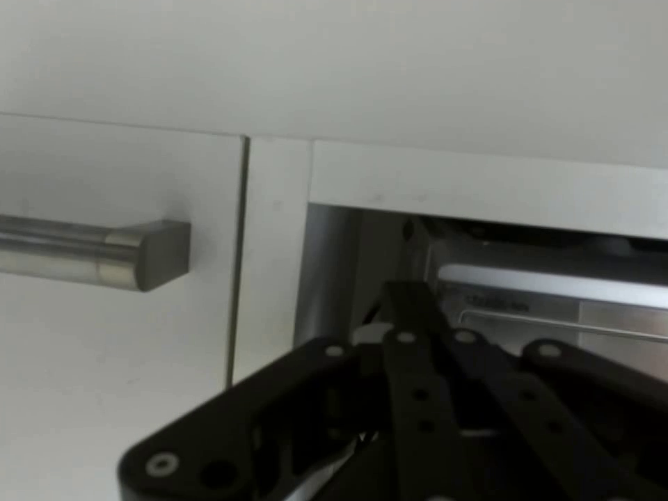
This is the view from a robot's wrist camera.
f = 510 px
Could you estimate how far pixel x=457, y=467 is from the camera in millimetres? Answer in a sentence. It's 77 mm away.
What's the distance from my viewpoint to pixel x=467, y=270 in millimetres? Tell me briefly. About 157 mm.
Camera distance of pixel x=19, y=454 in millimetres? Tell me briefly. 177 mm, roughly.
